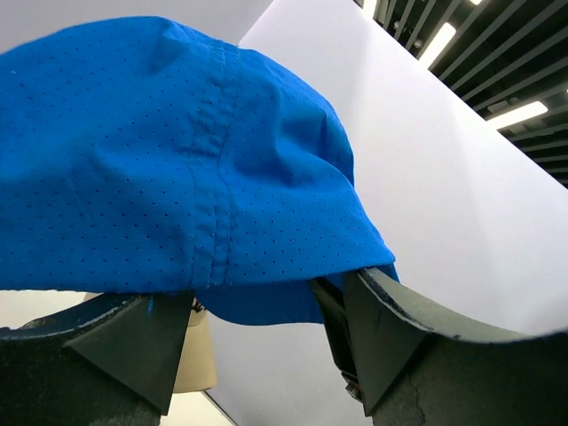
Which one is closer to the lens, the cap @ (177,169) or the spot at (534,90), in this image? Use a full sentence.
Between the cap @ (177,169) and the spot at (534,90), the lens is nearest to the cap @ (177,169).

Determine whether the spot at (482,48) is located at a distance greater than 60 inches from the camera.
yes

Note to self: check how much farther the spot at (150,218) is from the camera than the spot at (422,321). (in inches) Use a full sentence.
The depth gap between the spot at (422,321) and the farther spot at (150,218) is 0.9 inches.

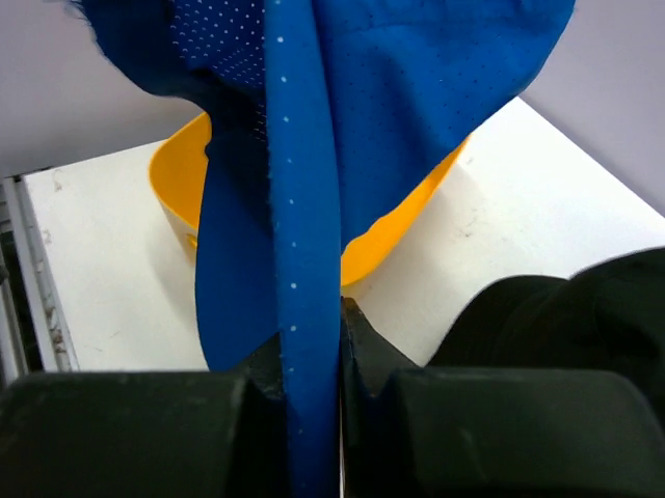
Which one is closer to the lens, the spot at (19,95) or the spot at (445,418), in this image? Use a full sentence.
Between the spot at (19,95) and the spot at (445,418), the lens is nearest to the spot at (445,418).

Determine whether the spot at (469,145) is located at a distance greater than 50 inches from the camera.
no

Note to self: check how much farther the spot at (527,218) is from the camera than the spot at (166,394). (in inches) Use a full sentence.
The depth gap between the spot at (166,394) and the farther spot at (527,218) is 18.9 inches.

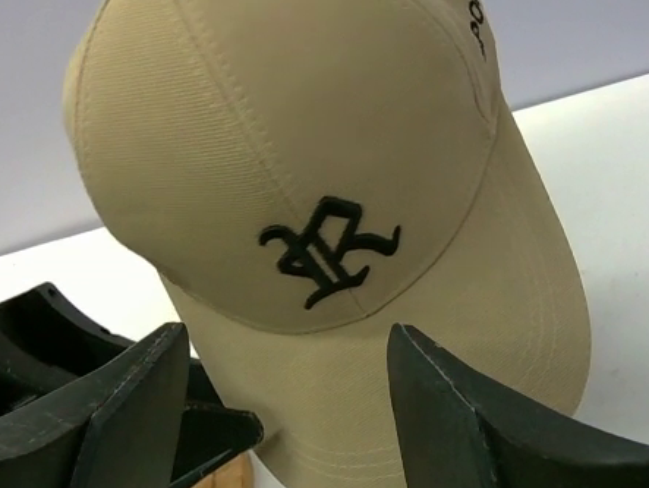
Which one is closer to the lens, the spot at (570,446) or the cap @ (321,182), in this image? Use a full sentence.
Between the spot at (570,446) and the cap @ (321,182), the lens is nearest to the spot at (570,446).

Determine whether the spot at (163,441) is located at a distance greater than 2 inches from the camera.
yes

